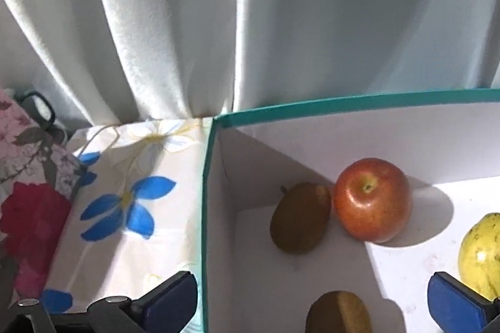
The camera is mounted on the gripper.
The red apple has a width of 63 millimetres.
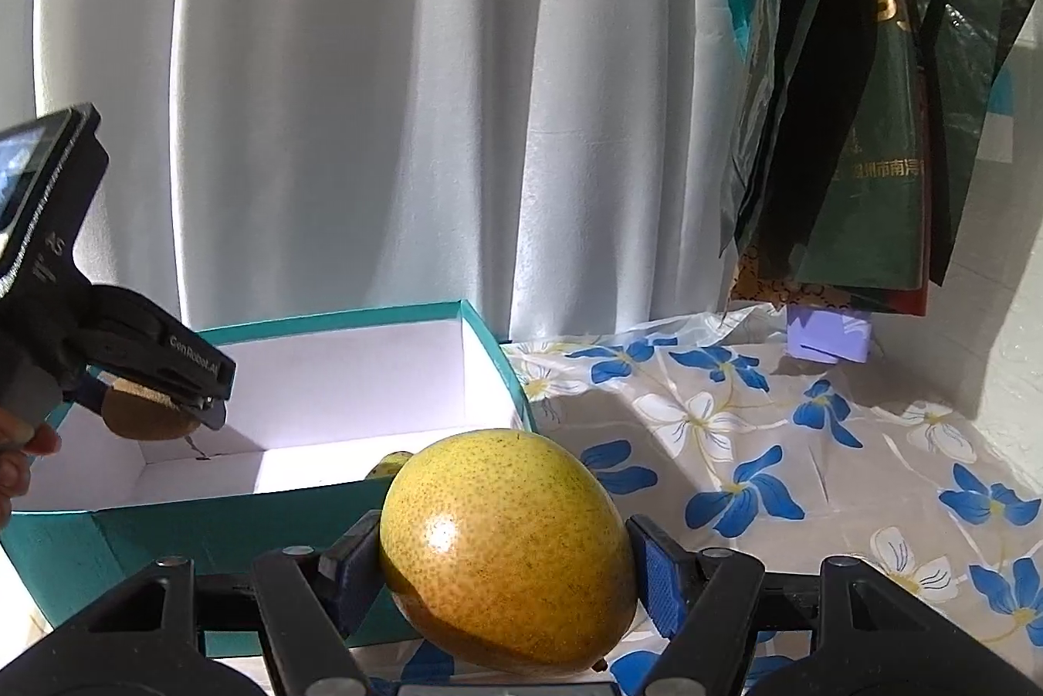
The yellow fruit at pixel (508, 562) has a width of 51 millimetres.
